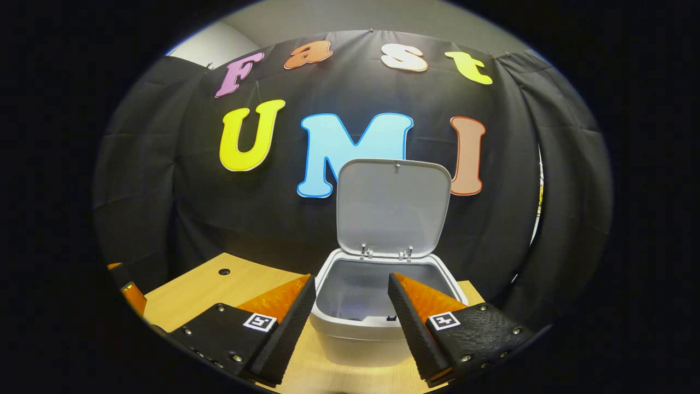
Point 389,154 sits 44.5 cm from the camera.
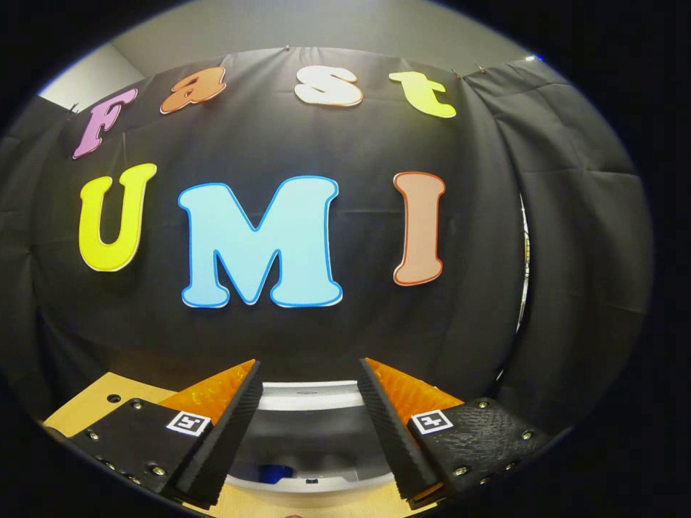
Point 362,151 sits 45.1 cm from the camera.
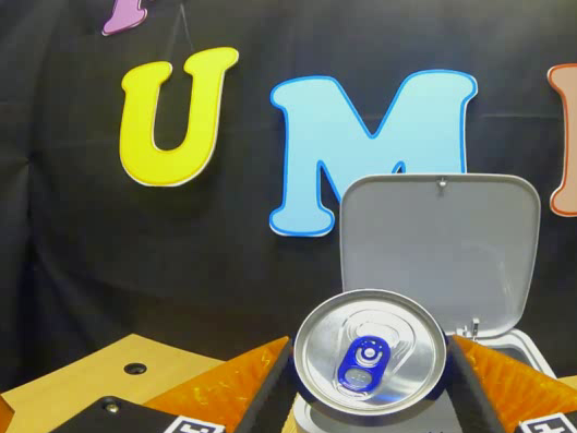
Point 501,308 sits 28.8 cm from the camera.
